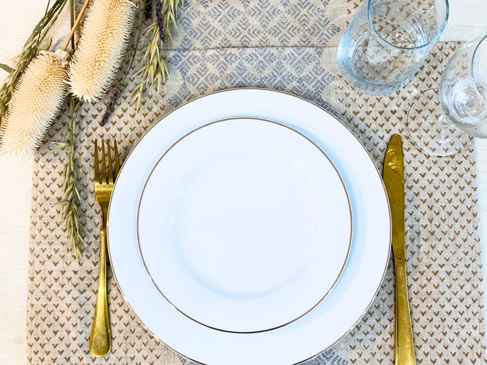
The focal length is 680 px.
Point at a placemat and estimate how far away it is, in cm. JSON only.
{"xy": [354, 352], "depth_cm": 61.7}
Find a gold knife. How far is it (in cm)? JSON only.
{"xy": [399, 255], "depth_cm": 61.8}
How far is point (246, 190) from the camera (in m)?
0.623
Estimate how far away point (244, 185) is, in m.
0.623
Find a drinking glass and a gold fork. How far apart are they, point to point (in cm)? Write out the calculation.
Drinking glass: pixel (392, 32), depth: about 63.7 cm
Gold fork: pixel (102, 292), depth: about 62.0 cm
Difference in the image plane: about 36.2 cm
Depth difference = 63.7 - 62.0 = 1.7 cm
Distance = sqrt(difference in the image plane^2 + depth difference^2) = sqrt(36.2^2 + 1.7^2) = 36.2 cm
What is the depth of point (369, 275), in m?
0.602
